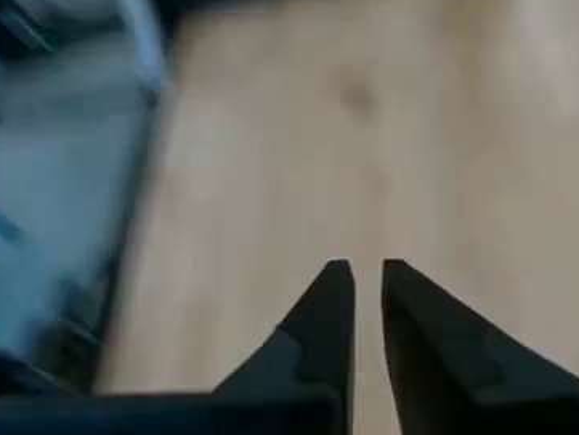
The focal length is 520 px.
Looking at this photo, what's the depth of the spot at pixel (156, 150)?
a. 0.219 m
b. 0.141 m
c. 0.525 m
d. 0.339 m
c
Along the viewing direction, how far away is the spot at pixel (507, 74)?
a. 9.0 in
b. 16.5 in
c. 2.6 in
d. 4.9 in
b
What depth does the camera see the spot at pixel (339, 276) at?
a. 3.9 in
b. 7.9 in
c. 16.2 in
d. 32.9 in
a
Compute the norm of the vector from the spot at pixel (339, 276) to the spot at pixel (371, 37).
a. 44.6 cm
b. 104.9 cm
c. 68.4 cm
a
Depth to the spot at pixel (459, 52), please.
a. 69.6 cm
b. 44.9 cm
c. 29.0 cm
b
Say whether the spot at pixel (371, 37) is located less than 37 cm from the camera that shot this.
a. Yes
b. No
b
